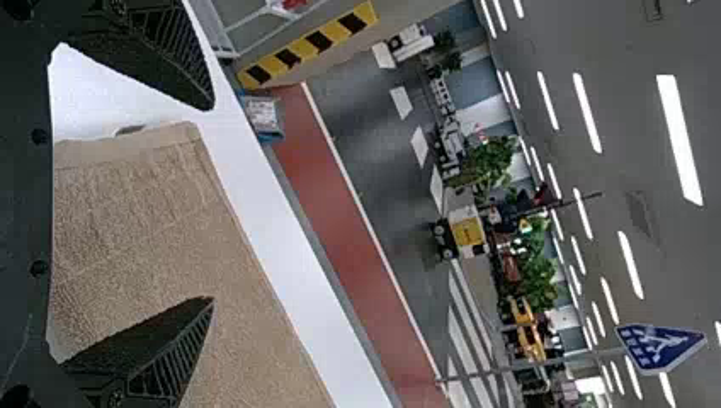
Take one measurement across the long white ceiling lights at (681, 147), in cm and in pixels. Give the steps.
Physical size ≈ 121.3 cm
Opposite edges: (665, 75), (694, 203)
Size in the image = √((694 - 665)² + (203 - 75)²) = 131 px
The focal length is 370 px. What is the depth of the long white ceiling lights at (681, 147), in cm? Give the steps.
Depth = focal length × physical size / size in the image = 370 × 121.3 / 131 = 342.6 cm
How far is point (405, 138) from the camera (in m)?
6.166
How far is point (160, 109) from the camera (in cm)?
30.6
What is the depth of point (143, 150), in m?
0.261
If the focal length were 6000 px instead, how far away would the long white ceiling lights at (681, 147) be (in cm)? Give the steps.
Depth = focal length × physical size / size in the image = 6000 × 121.3 / 131 = 5555.7 cm
